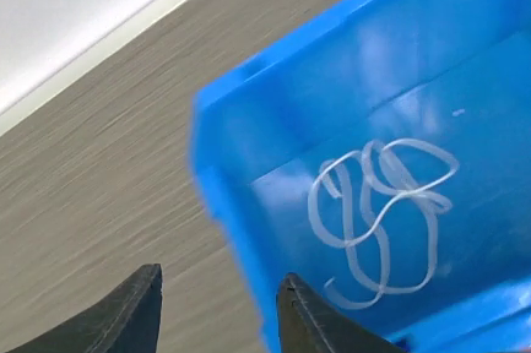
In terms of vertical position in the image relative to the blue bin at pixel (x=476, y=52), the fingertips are further down.
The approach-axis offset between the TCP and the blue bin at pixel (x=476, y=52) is 0.187 m.
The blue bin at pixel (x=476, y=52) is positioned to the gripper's right.
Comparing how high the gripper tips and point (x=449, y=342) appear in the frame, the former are higher.
